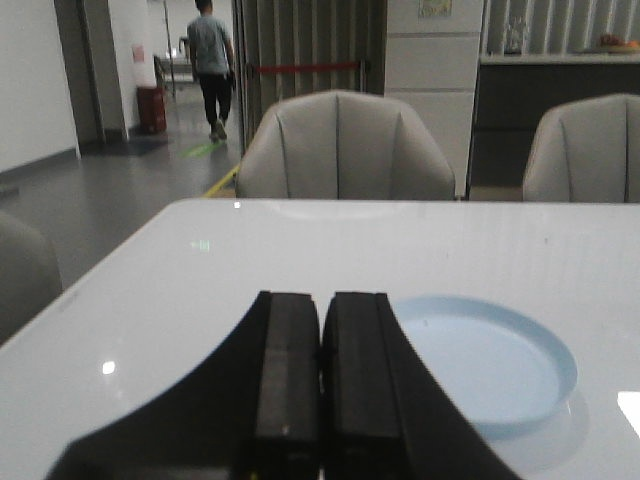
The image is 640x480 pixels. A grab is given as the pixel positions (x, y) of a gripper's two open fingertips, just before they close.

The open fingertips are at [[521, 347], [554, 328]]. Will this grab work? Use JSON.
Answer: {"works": true}

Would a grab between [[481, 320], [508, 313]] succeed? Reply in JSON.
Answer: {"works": true}

